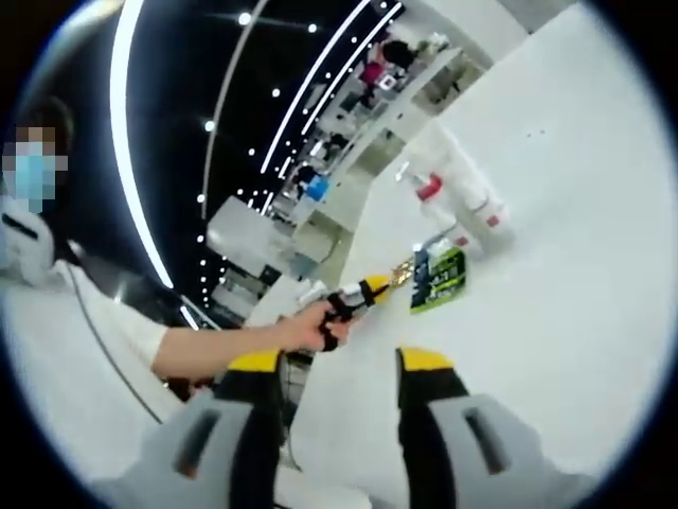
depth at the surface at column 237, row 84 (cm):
237.4
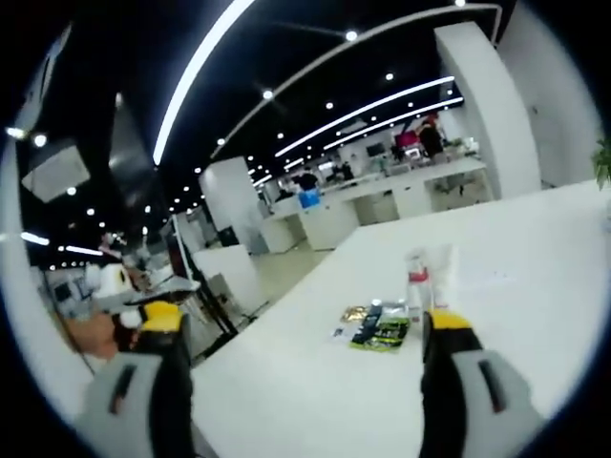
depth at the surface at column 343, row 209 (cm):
283.4
